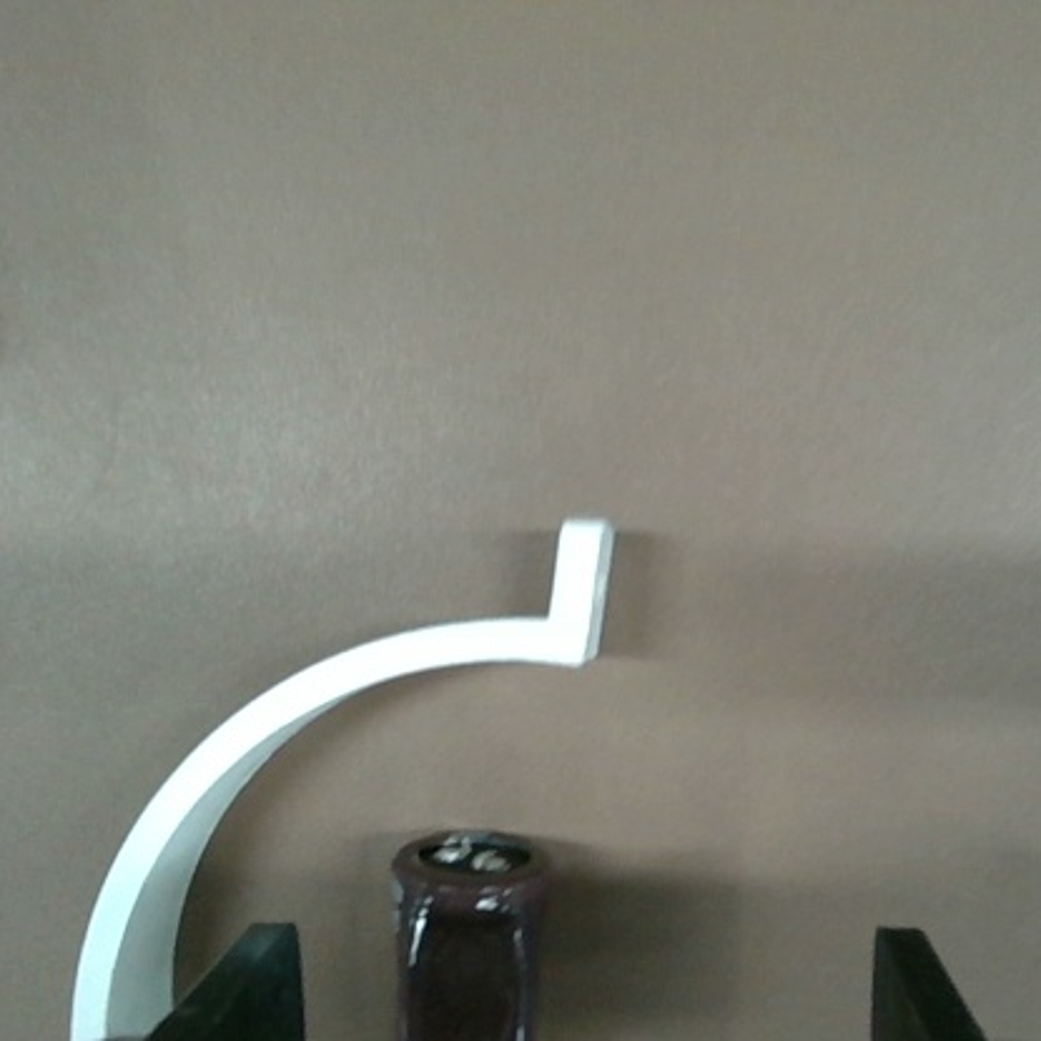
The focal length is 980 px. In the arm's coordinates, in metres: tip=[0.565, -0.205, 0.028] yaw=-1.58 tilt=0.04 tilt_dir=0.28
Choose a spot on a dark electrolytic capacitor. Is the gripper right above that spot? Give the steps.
Dark electrolytic capacitor: pixel (470, 889)
Going straight down, the gripper lands at: (599, 908)
Gap right in the picture: about -0.021 m
Gap up in the picture: about 0.013 m
Picture right, in the arm's axes = (cos(yaw), sin(yaw)) = (cos(-1.58), sin(-1.58)) = (-0.009, -1.000)
Picture up, in the arm's axes = (-sin(yaw), cos(yaw)) = (1.000, -0.009)
Move = gap right * picture right + gap up * picture up = -0.021 * (-0.009, -1.000) + 0.013 * (1.000, -0.009) = (0.013, 0.021) m
Goal = tip + move = (0.565, -0.205) + (0.013, 0.021) = (0.578, -0.184) m
Distance to move = sqrt(0.013^2 + 0.021^2) = 0.025 m
Lined up (within 0.02 m)? 0.025 >= 0.02, so no
